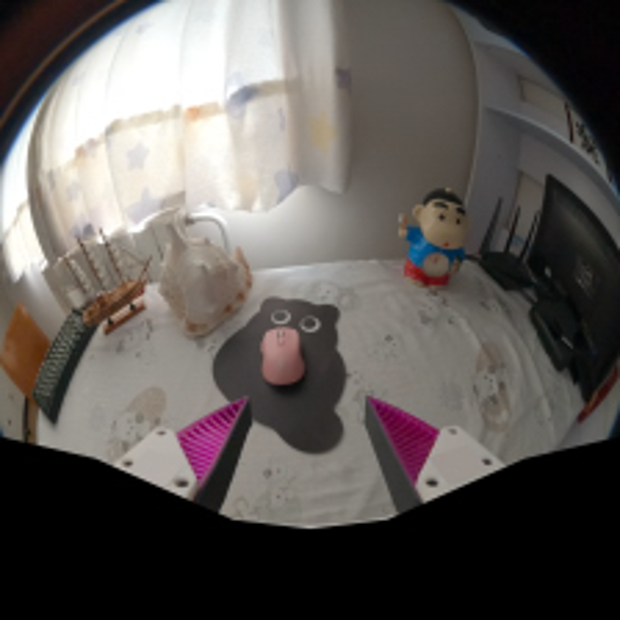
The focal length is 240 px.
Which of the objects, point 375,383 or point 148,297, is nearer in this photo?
point 375,383

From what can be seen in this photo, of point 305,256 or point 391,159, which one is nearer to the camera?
point 391,159

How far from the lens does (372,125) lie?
0.537 metres

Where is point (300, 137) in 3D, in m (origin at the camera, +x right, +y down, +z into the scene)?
(-0.027, -0.468, 0.537)

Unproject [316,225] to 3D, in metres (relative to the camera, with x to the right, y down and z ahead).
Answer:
(0.022, -0.276, 0.770)

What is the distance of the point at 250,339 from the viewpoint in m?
0.423

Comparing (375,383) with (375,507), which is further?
(375,383)

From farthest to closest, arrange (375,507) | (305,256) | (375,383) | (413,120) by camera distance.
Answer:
(305,256) → (413,120) → (375,383) → (375,507)

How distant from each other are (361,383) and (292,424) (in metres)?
0.127

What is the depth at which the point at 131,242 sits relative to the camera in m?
0.574

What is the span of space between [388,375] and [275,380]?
7.21 inches

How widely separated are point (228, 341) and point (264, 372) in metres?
0.103

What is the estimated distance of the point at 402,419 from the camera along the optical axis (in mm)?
115

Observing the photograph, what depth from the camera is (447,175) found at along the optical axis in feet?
2.074

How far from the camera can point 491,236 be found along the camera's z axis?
20.86 inches

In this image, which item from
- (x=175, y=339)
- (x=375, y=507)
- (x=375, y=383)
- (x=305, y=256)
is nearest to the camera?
(x=375, y=507)

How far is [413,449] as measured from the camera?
0.283 ft

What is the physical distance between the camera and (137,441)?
0.264 m

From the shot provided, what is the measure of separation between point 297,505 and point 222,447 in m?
0.240

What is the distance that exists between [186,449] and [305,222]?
0.760 meters

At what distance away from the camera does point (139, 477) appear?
5.3 cm

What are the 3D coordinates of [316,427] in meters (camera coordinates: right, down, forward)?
(0.009, 0.169, 0.316)

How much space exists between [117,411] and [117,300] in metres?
0.235
